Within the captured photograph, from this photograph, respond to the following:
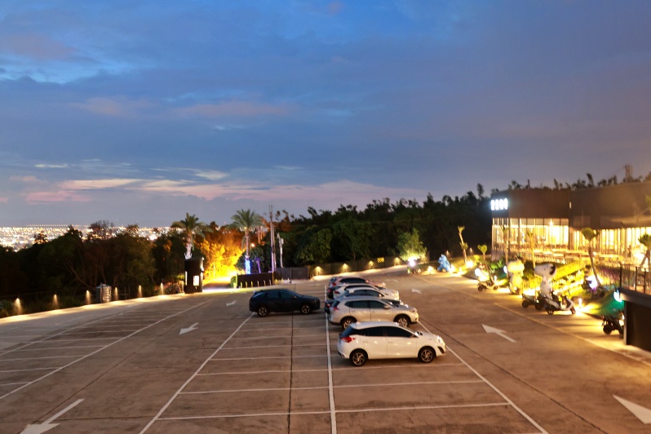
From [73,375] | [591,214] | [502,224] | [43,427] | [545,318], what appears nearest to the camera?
[43,427]

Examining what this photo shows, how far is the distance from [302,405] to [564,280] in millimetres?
25367

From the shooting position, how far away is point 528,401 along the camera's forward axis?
1576 cm

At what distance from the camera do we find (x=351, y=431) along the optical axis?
13.8m

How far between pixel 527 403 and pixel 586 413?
1476mm

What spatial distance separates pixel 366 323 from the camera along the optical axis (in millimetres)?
21309

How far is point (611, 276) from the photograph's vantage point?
31.3 metres

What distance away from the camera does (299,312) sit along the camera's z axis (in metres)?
34.9

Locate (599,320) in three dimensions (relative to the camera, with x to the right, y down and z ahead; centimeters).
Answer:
(1364, 515, 2942)

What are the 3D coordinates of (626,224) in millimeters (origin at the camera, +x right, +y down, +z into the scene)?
(21861, 580, 42994)

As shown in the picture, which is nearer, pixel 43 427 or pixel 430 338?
pixel 43 427

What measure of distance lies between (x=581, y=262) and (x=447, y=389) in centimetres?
2294

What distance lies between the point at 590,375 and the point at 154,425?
43.3 feet

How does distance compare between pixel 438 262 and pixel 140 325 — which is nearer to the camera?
pixel 140 325

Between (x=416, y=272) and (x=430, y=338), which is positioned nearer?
(x=430, y=338)

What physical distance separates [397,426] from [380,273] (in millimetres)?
59341

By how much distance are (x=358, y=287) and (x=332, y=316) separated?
788 cm

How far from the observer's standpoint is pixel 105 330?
104 feet

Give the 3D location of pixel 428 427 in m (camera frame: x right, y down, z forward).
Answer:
(2.44, 4.98, 13.92)

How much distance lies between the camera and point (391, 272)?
2963 inches

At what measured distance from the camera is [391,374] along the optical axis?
19163 millimetres

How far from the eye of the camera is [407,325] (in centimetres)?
2785

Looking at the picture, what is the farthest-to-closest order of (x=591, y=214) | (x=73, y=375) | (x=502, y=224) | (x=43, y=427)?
(x=502, y=224), (x=591, y=214), (x=73, y=375), (x=43, y=427)
